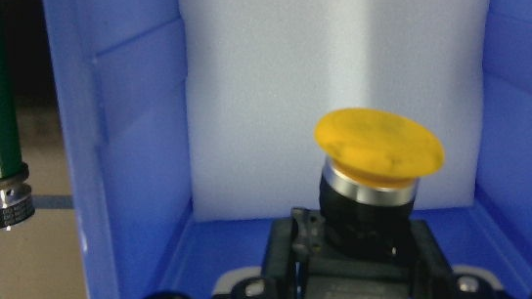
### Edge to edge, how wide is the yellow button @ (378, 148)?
0.042 m

